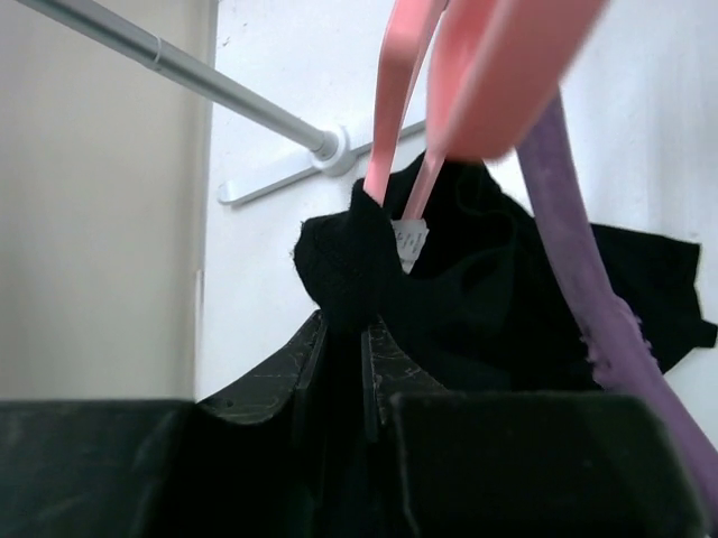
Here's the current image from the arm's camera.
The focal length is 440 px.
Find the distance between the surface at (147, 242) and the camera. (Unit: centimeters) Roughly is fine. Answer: 60 centimeters
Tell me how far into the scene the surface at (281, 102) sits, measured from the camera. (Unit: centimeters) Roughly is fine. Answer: 59 centimeters
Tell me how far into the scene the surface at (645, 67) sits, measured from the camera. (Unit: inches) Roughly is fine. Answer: 15 inches
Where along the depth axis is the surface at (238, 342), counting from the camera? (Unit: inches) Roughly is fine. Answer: 23 inches
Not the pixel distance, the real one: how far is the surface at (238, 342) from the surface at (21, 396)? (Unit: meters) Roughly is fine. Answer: 0.24 meters
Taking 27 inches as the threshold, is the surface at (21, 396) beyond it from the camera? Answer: no
